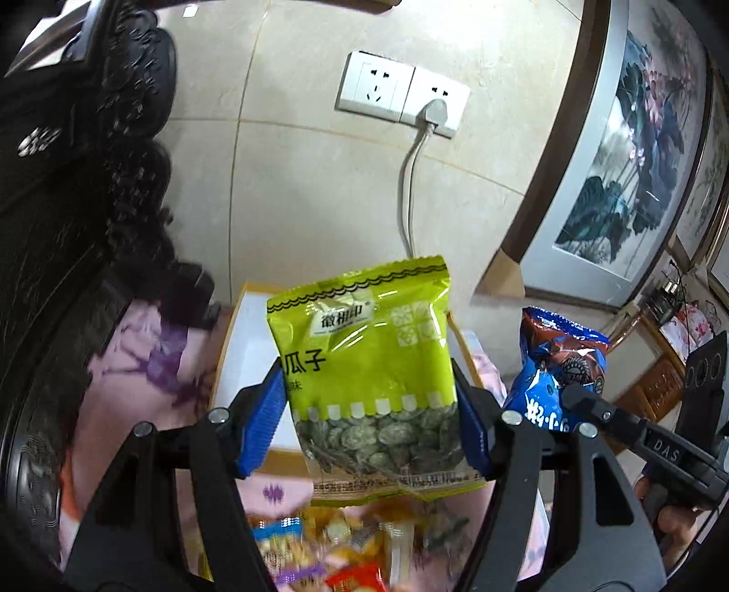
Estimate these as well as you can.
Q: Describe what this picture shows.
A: A black gripper holds up a snack bag in a tiled room, with more packaged snacks on the patterned cloth below, a second gripper holding another bag, and framed artwork on the wall.
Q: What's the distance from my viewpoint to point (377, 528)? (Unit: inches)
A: 8.9 in
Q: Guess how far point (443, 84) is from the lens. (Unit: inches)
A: 11.7 in
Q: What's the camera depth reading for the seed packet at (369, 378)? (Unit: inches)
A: 3.8 in
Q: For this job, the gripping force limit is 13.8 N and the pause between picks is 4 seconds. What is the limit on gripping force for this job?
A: The gripping force limit is 13.8 N.
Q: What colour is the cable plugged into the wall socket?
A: The cable is white.
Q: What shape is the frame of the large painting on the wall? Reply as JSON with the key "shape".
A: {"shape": "rectangular"}
